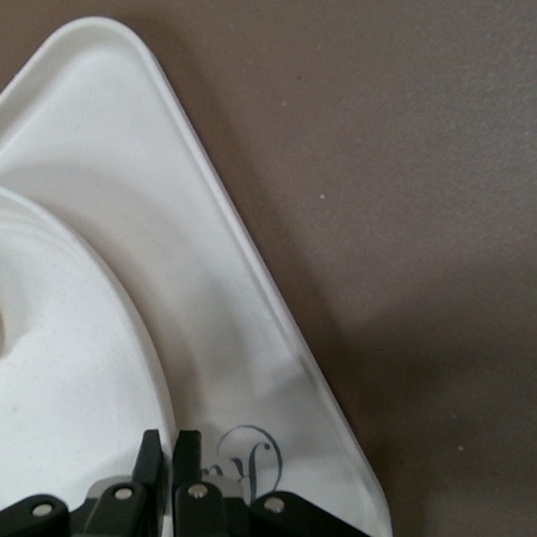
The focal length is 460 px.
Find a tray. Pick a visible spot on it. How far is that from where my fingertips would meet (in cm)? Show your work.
Where the fingertips would meet: at (171, 456), depth ≈ 16.4 cm
Tray: at (88, 136), depth ≈ 17.8 cm
Ahead = object depth - fingertip depth = 17.8 - 16.4 = 1.4 cm
Right of the fingertips ≈ -3.3 cm
Down from the fingertips ≈ -11.9 cm
Straight-line distance = √(ahead² + right² + down²) = √(1.4² + (-3.3)² + (-11.9)²) = 12.4 cm
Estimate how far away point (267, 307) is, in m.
0.15
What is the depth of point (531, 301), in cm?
11.9
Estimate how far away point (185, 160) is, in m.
0.16
